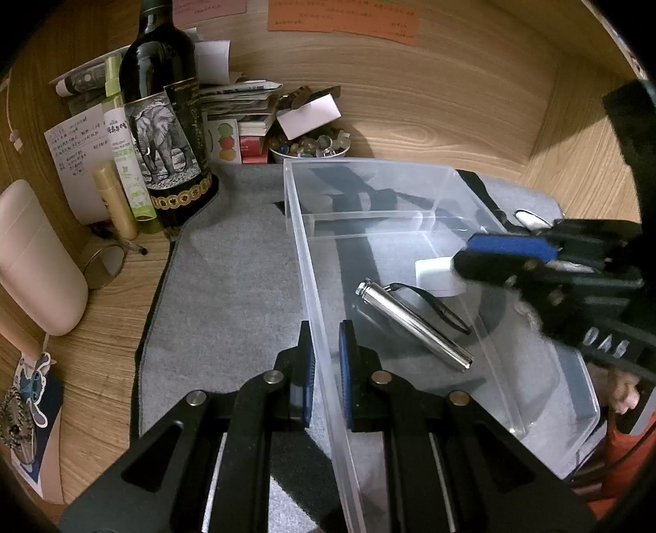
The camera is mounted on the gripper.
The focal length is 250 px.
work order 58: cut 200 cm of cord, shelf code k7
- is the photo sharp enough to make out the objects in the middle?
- yes, the things in the middle look fairly clear and in focus.
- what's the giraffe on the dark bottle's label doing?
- it's actually an elephant on the label, and it looks like it's standing or walking.
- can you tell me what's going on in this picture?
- black gripper jaws are reaching toward a clear plastic bin on a wooden surface, with bottles, papers and other odds and ends around it.
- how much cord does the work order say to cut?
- it says to cut 200 cm of cord.
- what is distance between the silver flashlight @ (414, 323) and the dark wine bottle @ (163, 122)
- 0.235 m
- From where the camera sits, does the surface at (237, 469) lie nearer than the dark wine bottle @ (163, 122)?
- Yep
